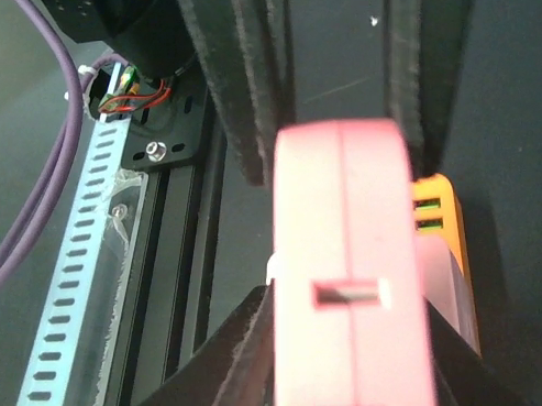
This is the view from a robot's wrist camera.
Operator: Were both items moved onto the same ray from the camera without changing their distances, which would be the occluded one, the plug seen at (x=352, y=266) or the orange strip seen at (x=444, y=222)?
Robot: The orange strip
Operator: If a reach ended at the plug seen at (x=352, y=266) instead of the orange strip seen at (x=444, y=222), which way must the arm go to fix it, left or right?
Robot: Right
Operator: Is the sign of range_to(the plug seen at (x=352, y=266)) minus range_to(the orange strip seen at (x=444, y=222)) negative or positive?
Robot: Negative
Operator: If a caption for this image read 'the orange strip seen at (x=444, y=222) is on the right, the plug seen at (x=352, y=266) is on the left', would the caption contain an error?
Robot: No
